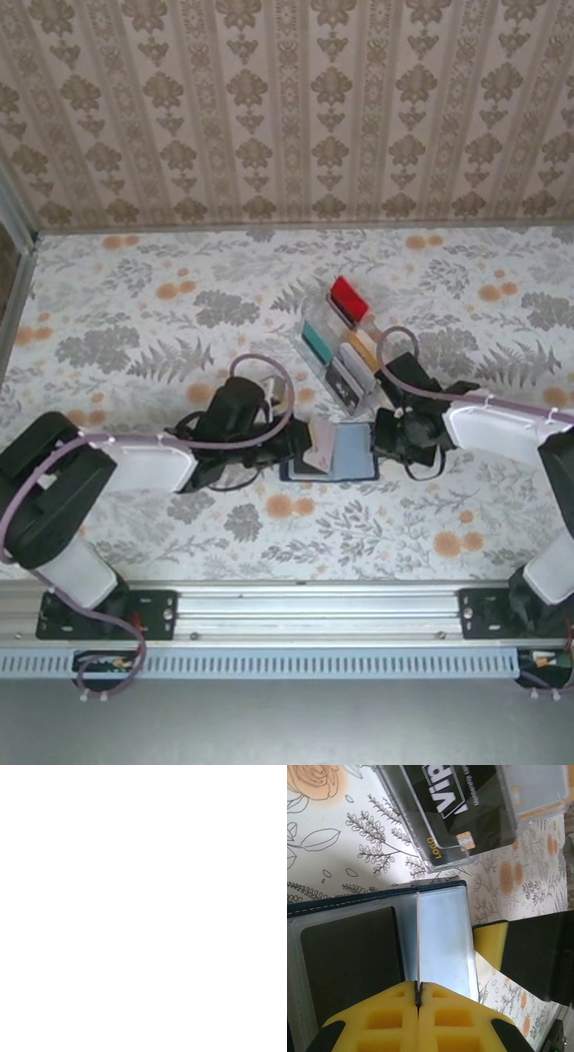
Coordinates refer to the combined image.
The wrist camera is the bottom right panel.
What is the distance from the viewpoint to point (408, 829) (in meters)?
0.15

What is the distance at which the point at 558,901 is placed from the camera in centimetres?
47.3

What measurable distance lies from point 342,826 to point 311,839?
0.02 meters

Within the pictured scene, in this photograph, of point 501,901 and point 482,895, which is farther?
point 501,901

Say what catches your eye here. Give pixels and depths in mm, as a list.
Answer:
- dark card [352, 963]: 105 mm

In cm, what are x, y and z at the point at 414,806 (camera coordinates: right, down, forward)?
(-0.9, -6.0, 13.6)

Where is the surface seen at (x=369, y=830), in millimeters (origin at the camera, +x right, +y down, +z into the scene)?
(-33, -42, 123)

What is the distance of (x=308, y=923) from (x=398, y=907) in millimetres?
53

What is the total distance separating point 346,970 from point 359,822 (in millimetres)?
74

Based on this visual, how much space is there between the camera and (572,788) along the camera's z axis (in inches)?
5.54

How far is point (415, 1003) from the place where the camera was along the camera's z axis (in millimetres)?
72

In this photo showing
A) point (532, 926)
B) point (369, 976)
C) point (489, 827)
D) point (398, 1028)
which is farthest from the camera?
point (532, 926)

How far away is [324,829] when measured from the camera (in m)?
0.10

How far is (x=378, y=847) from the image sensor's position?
0.420 ft

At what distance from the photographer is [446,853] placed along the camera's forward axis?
0.494ft

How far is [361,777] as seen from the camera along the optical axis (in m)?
0.12

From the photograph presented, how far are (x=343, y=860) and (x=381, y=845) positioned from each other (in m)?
0.03

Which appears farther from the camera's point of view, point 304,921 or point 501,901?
point 501,901
